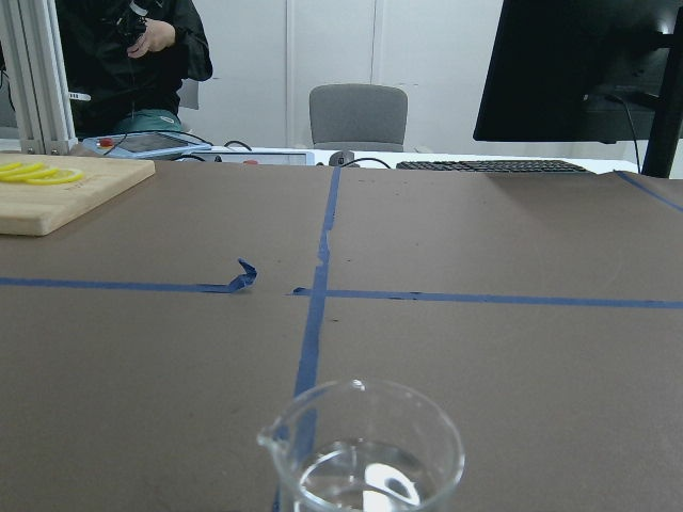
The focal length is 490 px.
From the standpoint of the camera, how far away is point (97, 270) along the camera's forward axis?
36.2cm

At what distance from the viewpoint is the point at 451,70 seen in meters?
2.485

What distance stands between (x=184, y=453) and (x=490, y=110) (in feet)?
2.230

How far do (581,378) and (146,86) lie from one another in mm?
1656

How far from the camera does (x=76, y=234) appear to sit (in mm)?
428

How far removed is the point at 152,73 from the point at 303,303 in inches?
60.90

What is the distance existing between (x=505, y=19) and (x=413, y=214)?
359 millimetres

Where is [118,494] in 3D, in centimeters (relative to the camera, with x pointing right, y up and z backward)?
(-8.3, -8.9, -18.3)

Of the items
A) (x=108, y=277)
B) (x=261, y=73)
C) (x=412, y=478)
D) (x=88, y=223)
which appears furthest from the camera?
(x=261, y=73)

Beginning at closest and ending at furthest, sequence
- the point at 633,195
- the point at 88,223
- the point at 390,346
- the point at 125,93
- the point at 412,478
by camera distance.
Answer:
the point at 412,478 < the point at 390,346 < the point at 88,223 < the point at 633,195 < the point at 125,93

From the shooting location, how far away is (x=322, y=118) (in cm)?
218.4

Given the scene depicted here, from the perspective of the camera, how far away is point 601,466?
20.4 cm

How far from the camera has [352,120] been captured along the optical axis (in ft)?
7.221

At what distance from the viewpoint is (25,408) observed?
0.737 feet

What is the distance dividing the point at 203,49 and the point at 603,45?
4.468ft

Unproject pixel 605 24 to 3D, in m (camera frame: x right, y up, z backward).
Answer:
(0.386, 0.339, -0.722)

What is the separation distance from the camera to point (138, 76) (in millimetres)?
1579

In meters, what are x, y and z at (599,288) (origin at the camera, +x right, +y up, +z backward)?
(0.190, -0.025, -0.365)

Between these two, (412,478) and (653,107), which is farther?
(653,107)

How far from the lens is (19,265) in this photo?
36.6cm

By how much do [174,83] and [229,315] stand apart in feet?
5.235

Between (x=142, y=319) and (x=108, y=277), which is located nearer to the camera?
(x=142, y=319)
